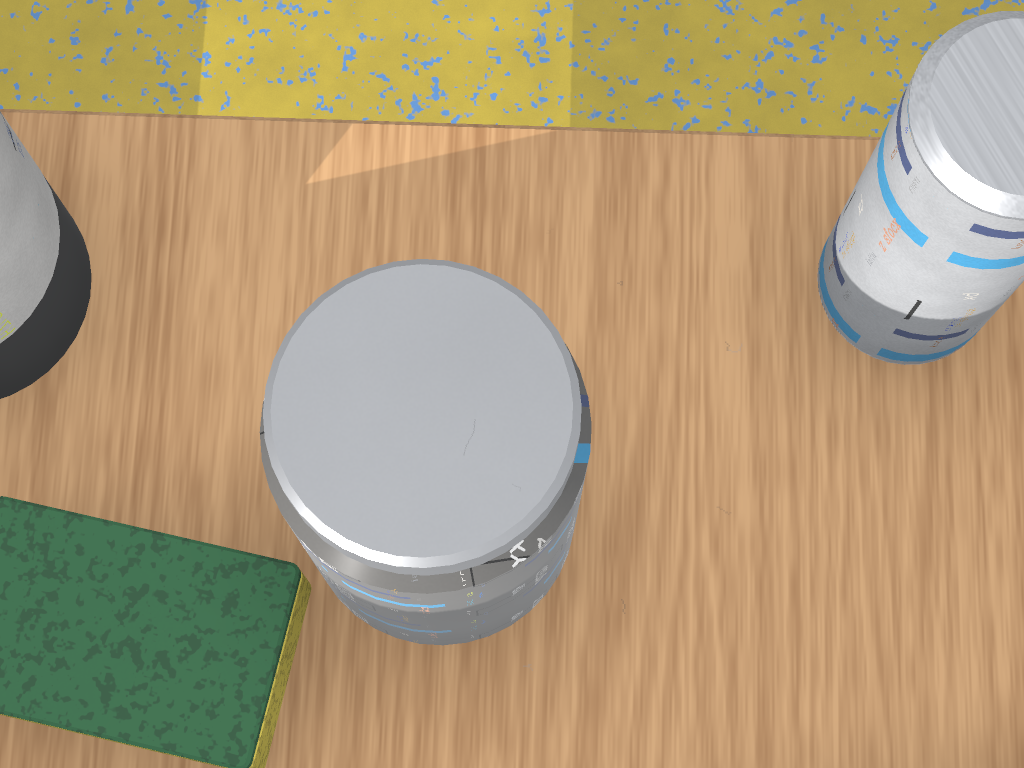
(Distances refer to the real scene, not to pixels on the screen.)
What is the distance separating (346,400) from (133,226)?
0.176m

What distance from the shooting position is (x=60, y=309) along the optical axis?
0.514 meters

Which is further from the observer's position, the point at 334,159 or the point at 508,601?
the point at 334,159

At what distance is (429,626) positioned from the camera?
1.524 feet

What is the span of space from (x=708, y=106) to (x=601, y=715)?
2.704ft

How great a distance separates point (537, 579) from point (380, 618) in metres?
0.045

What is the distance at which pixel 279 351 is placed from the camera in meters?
0.401

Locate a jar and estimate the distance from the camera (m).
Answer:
(428, 447), 0.394 m

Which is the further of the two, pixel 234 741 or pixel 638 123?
pixel 638 123

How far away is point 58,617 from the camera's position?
48.0 centimetres

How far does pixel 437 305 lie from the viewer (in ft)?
1.320

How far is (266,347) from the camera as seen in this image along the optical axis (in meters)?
0.534

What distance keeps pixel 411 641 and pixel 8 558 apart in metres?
0.115

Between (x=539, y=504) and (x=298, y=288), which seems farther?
(x=298, y=288)

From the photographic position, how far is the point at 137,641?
18.82 inches

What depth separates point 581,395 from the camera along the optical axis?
41.6 centimetres

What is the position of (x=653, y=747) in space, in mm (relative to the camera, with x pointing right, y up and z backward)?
(41, -104, -504)

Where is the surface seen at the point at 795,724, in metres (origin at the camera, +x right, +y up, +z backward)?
(0.082, -0.098, -0.506)
